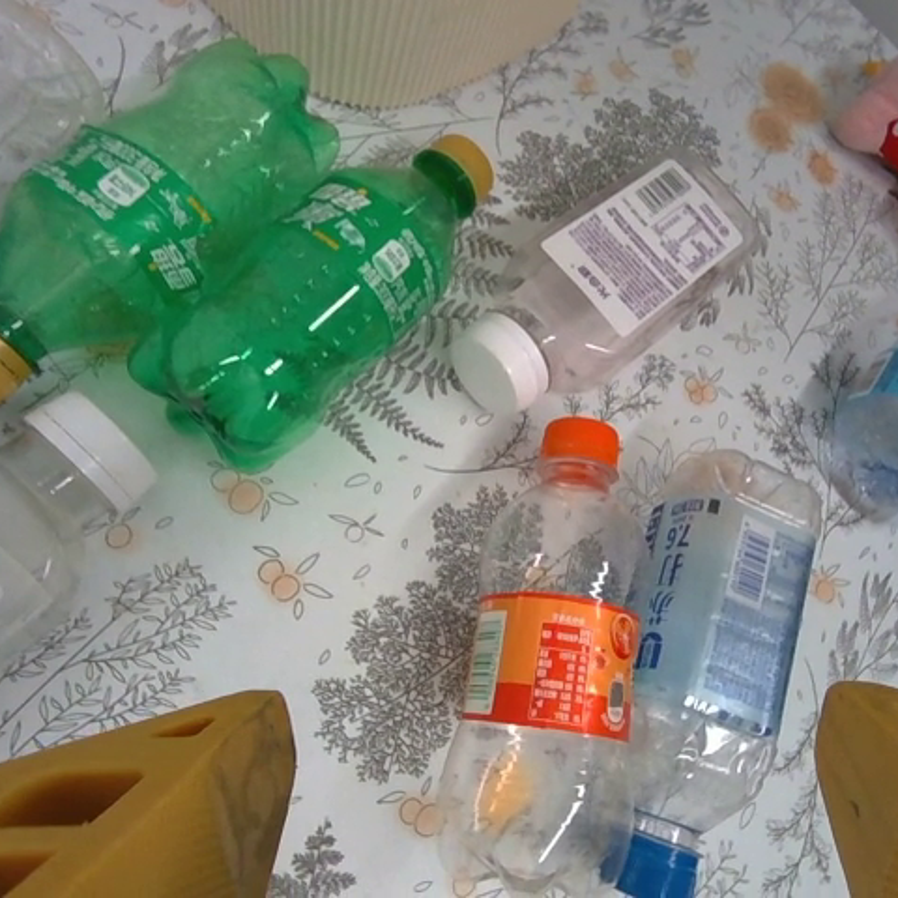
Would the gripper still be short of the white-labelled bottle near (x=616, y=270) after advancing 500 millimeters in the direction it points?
No
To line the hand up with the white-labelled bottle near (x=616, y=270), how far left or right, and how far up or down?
Right by 28 millimeters, then up by 7 millimeters
